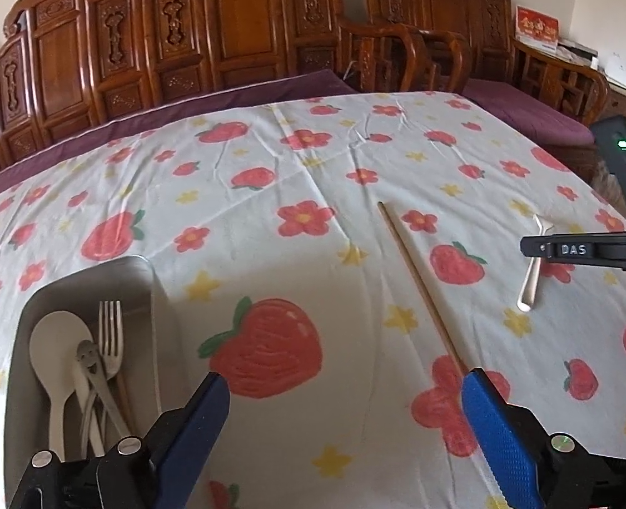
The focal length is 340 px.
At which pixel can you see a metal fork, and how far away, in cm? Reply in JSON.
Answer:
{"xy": [111, 334], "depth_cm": 21.5}

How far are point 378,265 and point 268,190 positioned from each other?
0.509 ft

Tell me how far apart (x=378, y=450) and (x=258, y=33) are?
1.246 meters

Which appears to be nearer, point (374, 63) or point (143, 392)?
point (143, 392)

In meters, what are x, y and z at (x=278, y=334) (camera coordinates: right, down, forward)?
(-0.024, 0.055, 0.233)

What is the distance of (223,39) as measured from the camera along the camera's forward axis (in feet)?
3.259

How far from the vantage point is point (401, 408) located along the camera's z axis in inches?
7.36

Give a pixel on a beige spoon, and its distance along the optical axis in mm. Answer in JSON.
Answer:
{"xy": [55, 351], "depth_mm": 195}

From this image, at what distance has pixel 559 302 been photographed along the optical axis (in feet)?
0.774

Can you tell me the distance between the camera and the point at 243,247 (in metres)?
0.298

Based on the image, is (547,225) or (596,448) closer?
(596,448)

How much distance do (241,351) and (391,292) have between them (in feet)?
0.391

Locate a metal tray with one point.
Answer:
(164, 306)

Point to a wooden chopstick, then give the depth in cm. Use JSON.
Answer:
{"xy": [421, 288], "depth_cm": 25.4}

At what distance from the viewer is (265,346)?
8.86 inches

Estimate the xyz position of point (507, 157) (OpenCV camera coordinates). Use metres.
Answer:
(0.277, -0.148, 0.427)

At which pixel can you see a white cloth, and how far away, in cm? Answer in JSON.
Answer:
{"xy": [292, 173], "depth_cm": 38.8}

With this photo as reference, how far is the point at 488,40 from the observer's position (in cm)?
114.3

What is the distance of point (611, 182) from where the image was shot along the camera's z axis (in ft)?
3.862

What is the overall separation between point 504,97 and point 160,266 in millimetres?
1182

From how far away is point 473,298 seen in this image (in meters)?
0.245

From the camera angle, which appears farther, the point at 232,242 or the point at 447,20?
the point at 447,20
